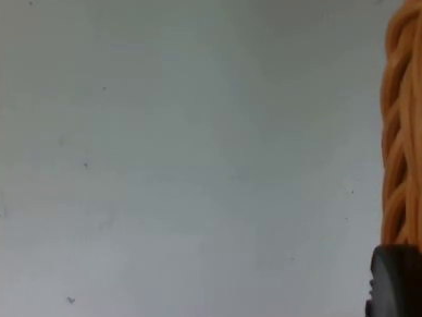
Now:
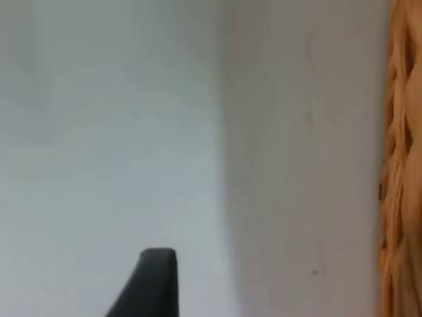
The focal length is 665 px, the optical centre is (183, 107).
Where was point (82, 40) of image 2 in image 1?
out of view
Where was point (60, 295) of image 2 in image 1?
out of view
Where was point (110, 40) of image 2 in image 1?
out of view
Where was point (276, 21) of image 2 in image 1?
out of view
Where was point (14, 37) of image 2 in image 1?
out of view
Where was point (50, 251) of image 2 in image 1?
out of view
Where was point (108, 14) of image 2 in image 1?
out of view
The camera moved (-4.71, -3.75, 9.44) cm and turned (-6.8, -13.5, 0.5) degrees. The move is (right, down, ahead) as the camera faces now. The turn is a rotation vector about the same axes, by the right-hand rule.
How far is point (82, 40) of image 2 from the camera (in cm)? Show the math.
Match in image 1: out of view, so can't triangulate
Depth ≈ 17.1 cm
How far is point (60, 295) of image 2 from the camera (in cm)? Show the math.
Match in image 1: out of view, so can't triangulate
Depth ≈ 18.8 cm
